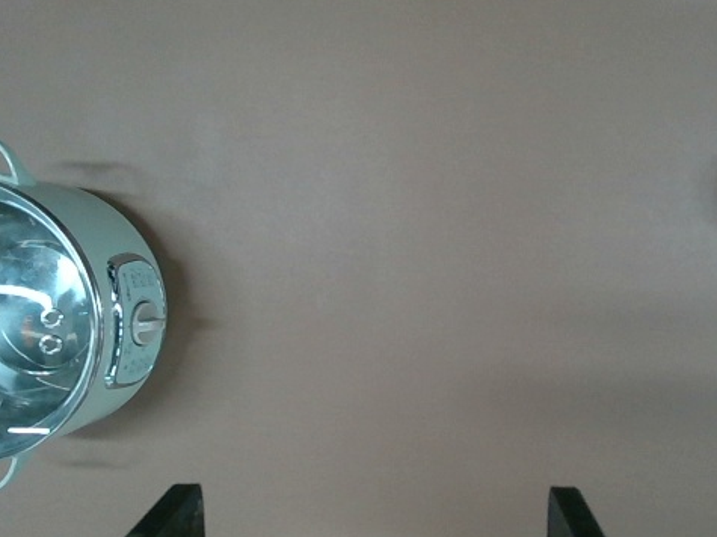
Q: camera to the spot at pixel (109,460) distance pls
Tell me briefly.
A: The depth of the spot at pixel (109,460) is 64.8 cm.
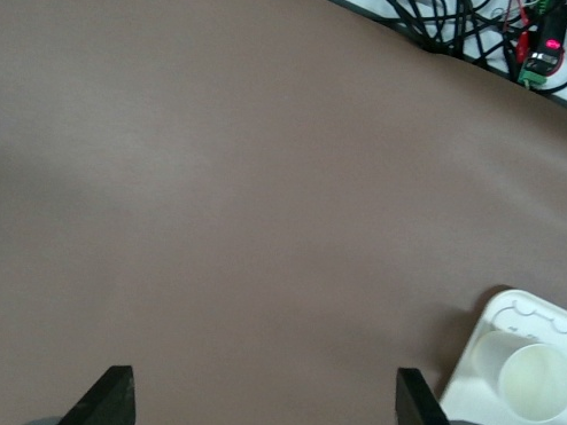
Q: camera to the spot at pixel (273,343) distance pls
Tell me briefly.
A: The depth of the spot at pixel (273,343) is 48.8 cm.
